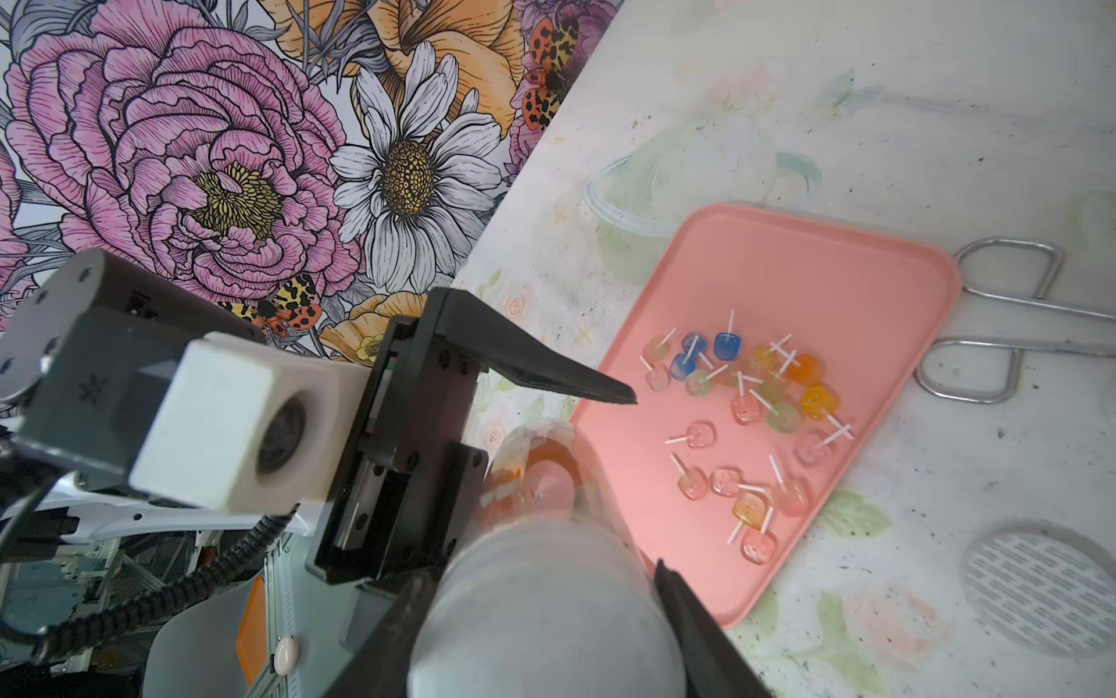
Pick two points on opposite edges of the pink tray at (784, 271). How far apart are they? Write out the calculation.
Physical size ≈ 22.7 cm
Edge pixels: (632, 310), (857, 454)
Apparent size = √((857 - 632)² + (454 - 310)²) = 267 px
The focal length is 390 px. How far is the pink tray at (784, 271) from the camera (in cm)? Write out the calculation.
Distance = focal length × physical size / apparent size = 390 × 22.7 / 267 = 33.2 cm
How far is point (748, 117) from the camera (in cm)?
41.2
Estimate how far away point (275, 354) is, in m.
0.101
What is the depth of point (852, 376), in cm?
29.2
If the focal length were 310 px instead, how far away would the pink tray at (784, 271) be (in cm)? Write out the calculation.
Distance = focal length × physical size / apparent size = 310 × 22.7 / 267 = 26.4 cm
